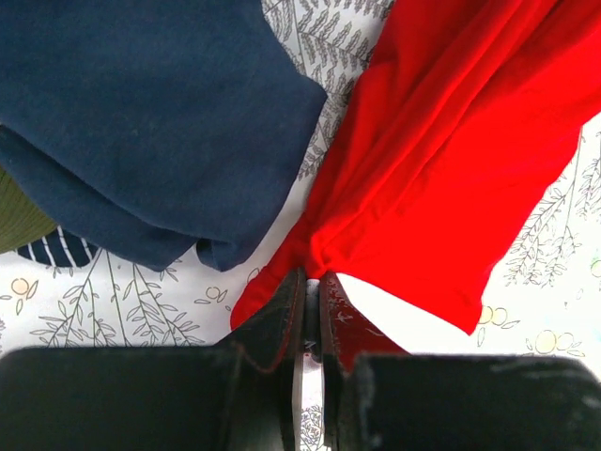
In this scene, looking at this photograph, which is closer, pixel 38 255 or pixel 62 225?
pixel 62 225

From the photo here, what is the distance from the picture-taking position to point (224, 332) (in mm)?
186

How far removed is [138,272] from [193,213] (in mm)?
71

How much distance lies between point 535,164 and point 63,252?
0.613ft

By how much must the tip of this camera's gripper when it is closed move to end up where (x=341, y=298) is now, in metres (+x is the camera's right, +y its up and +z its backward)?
(0.007, 0.000, 0.037)

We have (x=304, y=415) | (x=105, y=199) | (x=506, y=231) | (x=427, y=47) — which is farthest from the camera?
(x=304, y=415)

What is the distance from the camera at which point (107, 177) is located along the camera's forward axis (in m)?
0.11

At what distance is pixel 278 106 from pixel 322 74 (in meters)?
0.04

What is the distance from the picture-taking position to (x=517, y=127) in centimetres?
14.9

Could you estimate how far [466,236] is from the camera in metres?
0.16

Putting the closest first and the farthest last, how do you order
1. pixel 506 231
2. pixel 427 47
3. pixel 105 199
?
1. pixel 105 199
2. pixel 427 47
3. pixel 506 231

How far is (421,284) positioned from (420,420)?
144 mm

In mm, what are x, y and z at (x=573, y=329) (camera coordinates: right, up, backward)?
(134, -51, -190)

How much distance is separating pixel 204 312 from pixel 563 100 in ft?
0.56

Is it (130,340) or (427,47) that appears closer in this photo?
(427,47)

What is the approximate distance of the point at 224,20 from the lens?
12.0 cm

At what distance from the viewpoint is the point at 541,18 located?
141mm

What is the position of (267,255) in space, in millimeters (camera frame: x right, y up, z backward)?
(-14, -13, -178)

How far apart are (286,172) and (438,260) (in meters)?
0.07

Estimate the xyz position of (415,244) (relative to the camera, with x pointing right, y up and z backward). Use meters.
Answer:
(0.046, -0.008, -0.159)

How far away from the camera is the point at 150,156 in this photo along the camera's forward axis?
0.378 feet

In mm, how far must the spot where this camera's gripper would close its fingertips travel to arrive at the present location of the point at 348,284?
37

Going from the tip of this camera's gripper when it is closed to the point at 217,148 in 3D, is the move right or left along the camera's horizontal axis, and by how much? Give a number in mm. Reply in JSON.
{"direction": "left", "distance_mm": 30}

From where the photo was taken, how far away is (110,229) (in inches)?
4.85

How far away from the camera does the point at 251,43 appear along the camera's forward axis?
0.12 metres

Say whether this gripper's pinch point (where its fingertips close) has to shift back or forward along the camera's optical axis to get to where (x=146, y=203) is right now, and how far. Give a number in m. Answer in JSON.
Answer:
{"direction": "back", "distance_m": 0.032}
